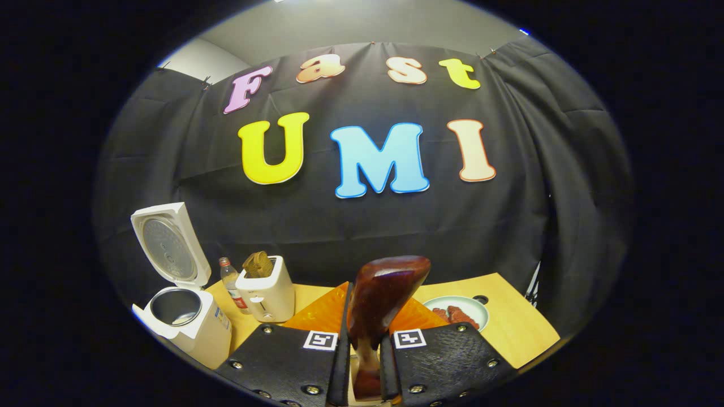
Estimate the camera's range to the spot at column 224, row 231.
Approximately 620mm
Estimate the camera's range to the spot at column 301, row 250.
Approximately 650mm
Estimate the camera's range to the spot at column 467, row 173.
Approximately 619mm
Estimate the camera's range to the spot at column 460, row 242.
Approximately 629mm
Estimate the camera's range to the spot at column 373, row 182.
Approximately 639mm
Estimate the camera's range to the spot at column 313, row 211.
Approximately 641mm
